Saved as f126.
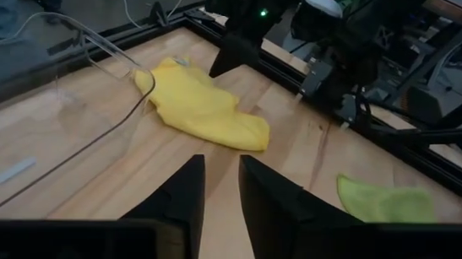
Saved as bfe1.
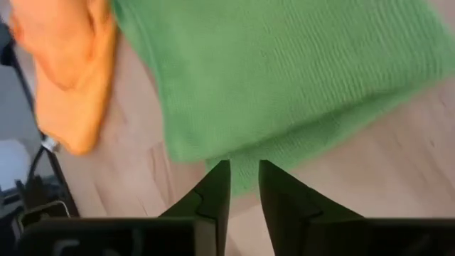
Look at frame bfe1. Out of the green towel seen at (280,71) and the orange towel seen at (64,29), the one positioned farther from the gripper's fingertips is the orange towel.
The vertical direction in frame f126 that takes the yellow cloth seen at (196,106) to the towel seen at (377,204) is down.
